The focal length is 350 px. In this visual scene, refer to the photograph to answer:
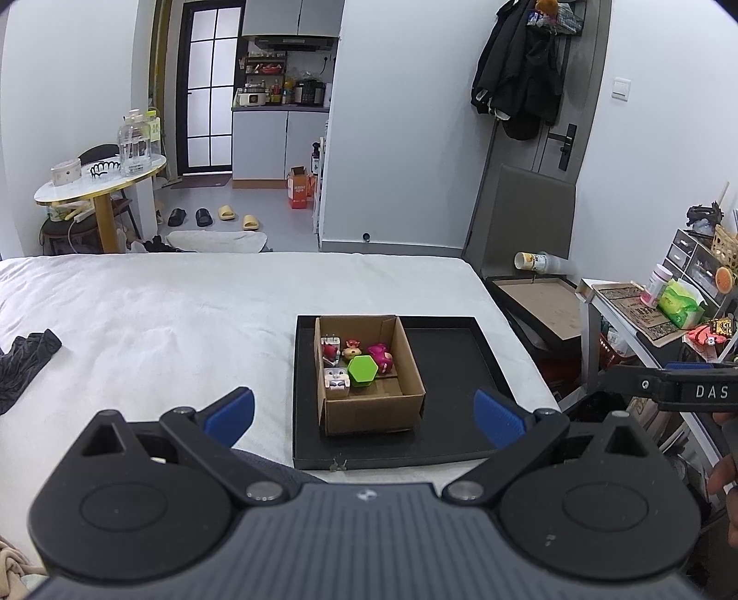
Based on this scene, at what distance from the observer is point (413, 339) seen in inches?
28.60

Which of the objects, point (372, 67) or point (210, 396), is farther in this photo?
point (372, 67)

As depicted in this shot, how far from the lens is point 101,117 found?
3.970 feet

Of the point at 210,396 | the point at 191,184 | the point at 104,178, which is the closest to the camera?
the point at 210,396

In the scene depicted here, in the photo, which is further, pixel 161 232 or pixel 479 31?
pixel 161 232

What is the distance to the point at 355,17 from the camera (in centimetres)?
125.0

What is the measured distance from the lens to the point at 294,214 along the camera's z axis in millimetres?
2365

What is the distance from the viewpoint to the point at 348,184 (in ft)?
5.866

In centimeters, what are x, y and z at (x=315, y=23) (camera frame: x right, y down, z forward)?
(-40.2, -231.0, 205.3)

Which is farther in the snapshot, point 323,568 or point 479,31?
point 479,31

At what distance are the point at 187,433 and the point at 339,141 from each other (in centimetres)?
181.9

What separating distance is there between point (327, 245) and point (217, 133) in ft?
6.434

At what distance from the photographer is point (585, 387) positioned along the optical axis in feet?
2.762

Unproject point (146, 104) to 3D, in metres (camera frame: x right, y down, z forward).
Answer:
(-1.257, -1.178, 1.418)

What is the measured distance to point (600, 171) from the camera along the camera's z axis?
95.6 cm

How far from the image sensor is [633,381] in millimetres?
153

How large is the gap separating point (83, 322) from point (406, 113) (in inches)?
66.00

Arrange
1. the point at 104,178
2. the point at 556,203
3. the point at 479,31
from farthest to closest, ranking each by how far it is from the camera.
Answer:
the point at 479,31
the point at 556,203
the point at 104,178

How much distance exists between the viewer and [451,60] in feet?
4.576

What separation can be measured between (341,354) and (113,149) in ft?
5.496

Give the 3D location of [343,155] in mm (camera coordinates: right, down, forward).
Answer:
(-116, -813, 1695)

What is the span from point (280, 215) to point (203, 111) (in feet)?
5.224

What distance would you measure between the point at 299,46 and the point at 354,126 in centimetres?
158.2
